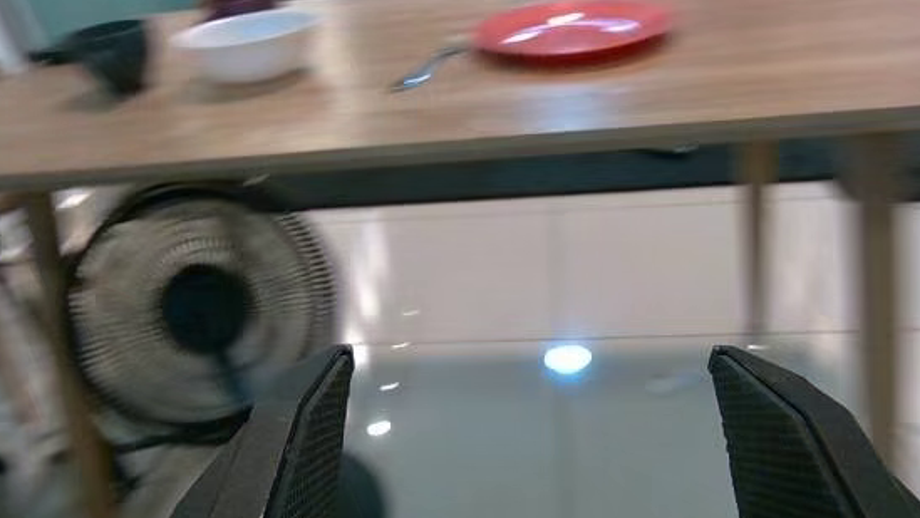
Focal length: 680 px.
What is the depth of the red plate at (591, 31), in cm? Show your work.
Physical size ≈ 18.9 cm
Endpoints: (473, 36), (668, 28)
Apparent size = √((668 - 473)² + (36 - 28)²) = 195 px
Distance = focal length × physical size / apparent size = 680 × 18.9 / 195 = 65.9 cm
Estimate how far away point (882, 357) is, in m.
0.61
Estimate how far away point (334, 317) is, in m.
0.80
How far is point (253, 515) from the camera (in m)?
0.07
